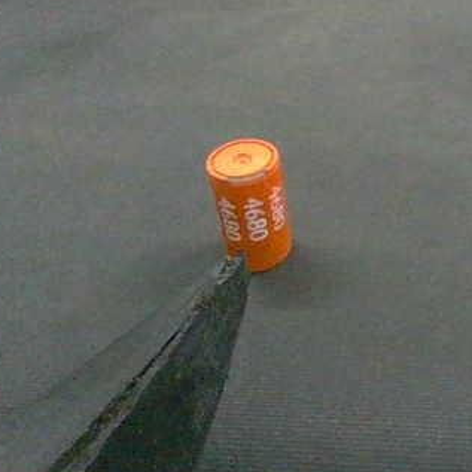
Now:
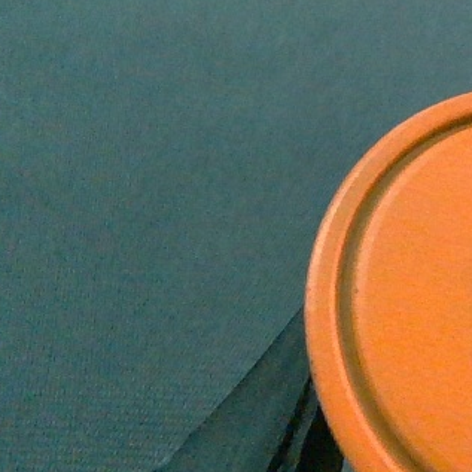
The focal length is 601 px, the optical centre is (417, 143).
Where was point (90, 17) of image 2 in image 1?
[142, 96]
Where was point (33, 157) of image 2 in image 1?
[112, 153]
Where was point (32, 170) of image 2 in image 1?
[112, 158]
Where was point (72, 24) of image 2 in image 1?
[132, 99]
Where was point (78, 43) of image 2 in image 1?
[135, 108]
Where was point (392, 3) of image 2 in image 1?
[313, 97]
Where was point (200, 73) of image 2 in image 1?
[202, 123]
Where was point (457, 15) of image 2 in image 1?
[347, 103]
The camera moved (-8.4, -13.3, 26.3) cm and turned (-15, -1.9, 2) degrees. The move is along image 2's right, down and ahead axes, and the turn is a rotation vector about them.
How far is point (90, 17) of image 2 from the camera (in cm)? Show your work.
Same point in image 1: (142, 96)
Lens distortion: small
Without the rotation = (142, 96) rotated by (15, 1.9, -2) degrees = (147, -57)
Disparity in y = -57 − 17 = -74 px
Pixels from centre = -57 − 143 = -200 px
Depth = (focal length × move down − pixels from centre × move ahead) / disparity = (601 × (-13.3) − (-200) × 26.3) / (-74) = (-7993.3 − (-5260)) / (-74) = -2733.3 / (-74) = 36.9 cm
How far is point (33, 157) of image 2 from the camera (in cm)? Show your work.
Same point in image 1: (112, 153)
Lens distortion: small
Without the rotation = (112, 153) rotated by (15, 1.9, -2) degrees = (126, 4)
Disparity in y = 4 − 157 = -153 px
Pixels from centre = 4 − 143 = -139 px
Depth = (focal length × move down − pixels from centre × move ahead) / disparity = (601 × (-13.3) − (-139) × 26.3) / (-153) = (-7993.3 − (-3655.7)) / (-153) = -4337.6 / (-153) = 28.4 cm
